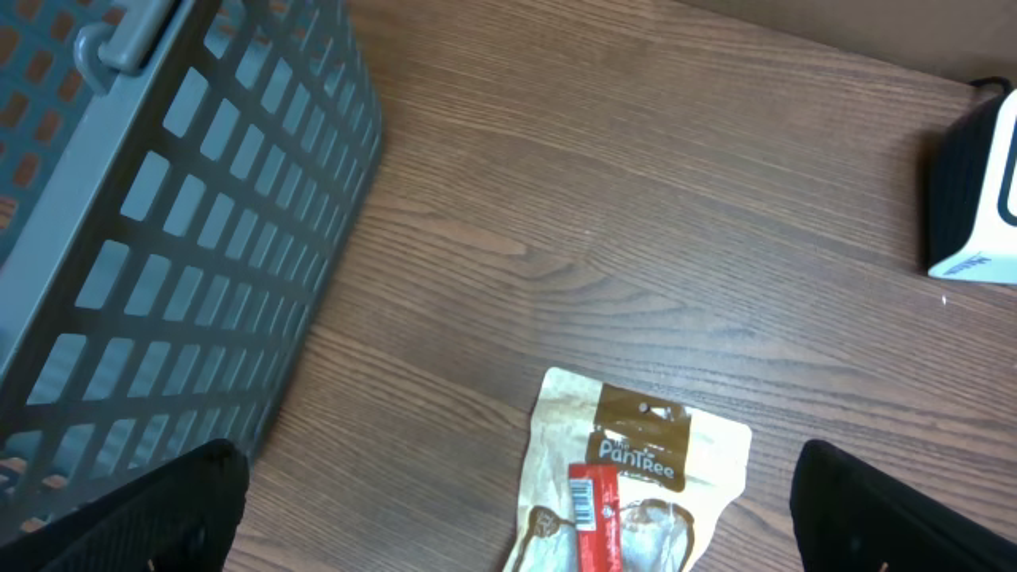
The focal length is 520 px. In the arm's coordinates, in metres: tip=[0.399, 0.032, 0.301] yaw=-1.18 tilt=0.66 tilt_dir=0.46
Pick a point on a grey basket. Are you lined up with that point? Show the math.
Grey basket: pixel (167, 269)
Going straight down, the gripper lands at: (529, 414)
Gap right in the image ≈ -0.149 m
Gap up in the image ≈ 0.063 m
Image right, in the arm's axes = (cos(yaw), sin(yaw)) = (cos(-1.18), sin(-1.18)) = (0.381, -0.925)
Image up, in the arm's axes = (-sin(yaw), cos(yaw)) = (0.925, 0.381)
Move = gap right * image right + gap up * image up = -0.149 * (0.381, -0.925) + 0.063 * (0.925, 0.381) = (0.002, 0.162) m
Goal = tip + move = (0.399, 0.032) + (0.002, 0.162) = (0.401, 0.194) m
Distance to move = sqrt(0.002^2 + 0.162^2) = 0.162 m
Lined up (within 0.02 m)? 0.162 >= 0.02, so no
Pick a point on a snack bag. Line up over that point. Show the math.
Snack bag: pixel (633, 467)
Going straight down, the gripper lands at: (529, 414)
Gap right in the image ≈ 0.073 m
Gap up in the image ≈ -0.035 m
Image right, in the arm's axes = (cos(yaw), sin(yaw)) = (cos(-1.18), sin(-1.18)) = (0.381, -0.925)
Image up, in the arm's axes = (-sin(yaw), cos(yaw)) = (0.925, 0.381)
Move = gap right * image right + gap up * image up = 0.073 * (0.381, -0.925) + (-0.035) * (0.925, 0.381) = (-0.005, -0.081) m
Goal = tip + move = (0.399, 0.032) + (-0.005, -0.081) = (0.394, -0.049) m
Distance to move = sqrt((-0.005)^2 + (-0.081)^2) = 0.081 m
Lined up already (within 0.02 m)? 0.081 >= 0.02, so no
